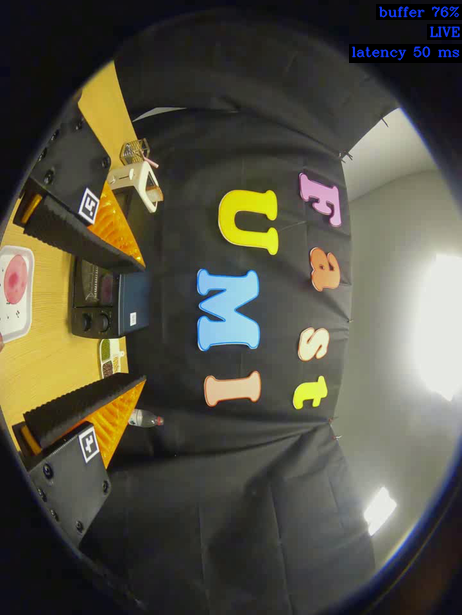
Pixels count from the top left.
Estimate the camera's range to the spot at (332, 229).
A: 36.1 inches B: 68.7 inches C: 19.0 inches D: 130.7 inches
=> A
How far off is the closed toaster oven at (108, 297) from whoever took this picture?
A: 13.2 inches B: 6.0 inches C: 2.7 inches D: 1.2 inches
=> A
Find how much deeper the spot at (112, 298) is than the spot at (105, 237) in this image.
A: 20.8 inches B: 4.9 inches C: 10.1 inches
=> C
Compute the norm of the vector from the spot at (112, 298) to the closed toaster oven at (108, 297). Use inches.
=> 0.4 inches
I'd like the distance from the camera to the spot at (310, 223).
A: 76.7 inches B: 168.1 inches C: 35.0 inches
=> C
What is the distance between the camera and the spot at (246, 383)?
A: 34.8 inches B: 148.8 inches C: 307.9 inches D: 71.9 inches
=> A
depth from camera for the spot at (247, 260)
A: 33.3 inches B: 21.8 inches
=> A
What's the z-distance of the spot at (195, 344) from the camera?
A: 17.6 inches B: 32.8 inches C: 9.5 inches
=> B
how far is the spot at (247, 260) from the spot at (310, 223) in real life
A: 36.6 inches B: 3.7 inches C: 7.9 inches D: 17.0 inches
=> D
